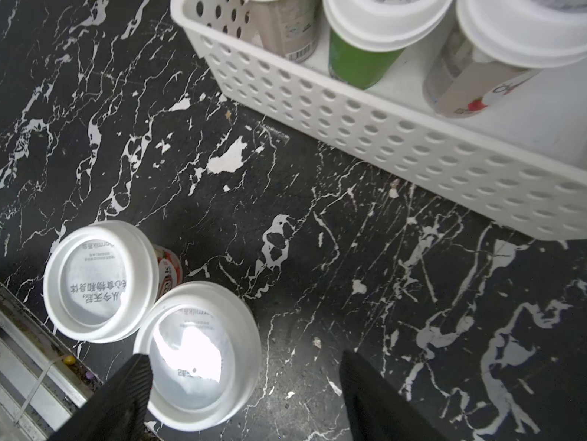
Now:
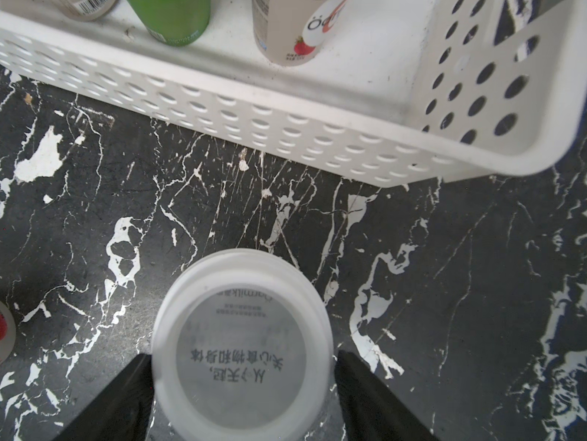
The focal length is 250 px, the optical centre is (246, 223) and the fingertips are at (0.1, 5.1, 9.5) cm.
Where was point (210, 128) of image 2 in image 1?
[372, 153]
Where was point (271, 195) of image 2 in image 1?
[416, 224]
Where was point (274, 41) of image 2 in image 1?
[449, 97]
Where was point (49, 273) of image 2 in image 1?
[215, 244]
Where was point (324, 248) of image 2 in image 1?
[462, 282]
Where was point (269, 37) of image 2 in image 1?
[446, 94]
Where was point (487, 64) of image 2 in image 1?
out of view
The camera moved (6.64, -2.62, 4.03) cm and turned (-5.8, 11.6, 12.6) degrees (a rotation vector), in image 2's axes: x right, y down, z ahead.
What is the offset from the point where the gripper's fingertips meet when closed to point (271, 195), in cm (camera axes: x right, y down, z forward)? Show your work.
Same point in image 1: (416, 224)
Lens distortion: small
Corrected for the turn = (416, 224) rotated by (5.8, -11.6, -12.6) degrees = (346, 171)
Disparity in x = 346 - 271 = 75 px
Pixels from centre = 346 - 246 = 100 px
Depth = (focal length * move right - pixels from centre * move ahead) / disparity = (250 * 6.64 - 100 * 4.03) / 75 = (1660 - 403) / 75 = 1257 / 75 = 16.8 cm
Right of the camera ~ 1.7 cm
Down from the camera ~ -1.7 cm
From the fingertips = (right, down, depth) - fingertips = (1.7, -1.7, 16.8) - (0.1, 5.1, 9.5) = (1.6, -6.8, 7.3) cm
Would the fingertips close on that exact spot? no
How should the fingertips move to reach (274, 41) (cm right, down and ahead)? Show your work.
Same point in image 1: (449, 97)
Lens distortion: small
Corrected for the turn = (449, 97) rotated by (5.8, -11.6, -12.6) degrees = (354, 47)
Disparity in x = 354 - 274 = 80 px
Pixels from centre = 354 - 246 = 108 px
Depth = (focal length * move right - pixels from centre * move ahead) / disparity = (250 * 6.64 - 108 * 4.03) / 80 = (1660 - 435.24) / 80 = 1224.76 / 80 = 15.3 cm
Right of the camera ~ 1.7 cm
Down from the camera ~ -10.4 cm
From the fingertips = (right, down, depth) - fingertips = (1.7, -10.4, 15.3) - (0.1, 5.1, 9.5) = (1.6, -15.5, 5.8) cm
Would the fingertips close on that exact spot? no
